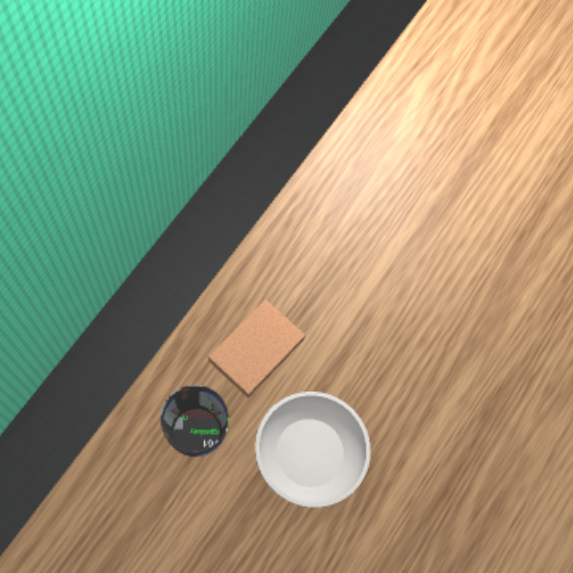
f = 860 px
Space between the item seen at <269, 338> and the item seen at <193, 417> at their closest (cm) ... 3.7 centimetres
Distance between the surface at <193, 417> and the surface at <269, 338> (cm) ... 12.3 centimetres
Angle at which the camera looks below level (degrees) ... 70°
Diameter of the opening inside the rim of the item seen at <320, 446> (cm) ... 11.3 centimetres
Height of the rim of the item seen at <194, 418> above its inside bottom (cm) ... 7.8 centimetres
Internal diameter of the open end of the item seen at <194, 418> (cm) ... 6.7 centimetres
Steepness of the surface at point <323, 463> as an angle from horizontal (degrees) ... 0°
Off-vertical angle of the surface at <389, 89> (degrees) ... 90°
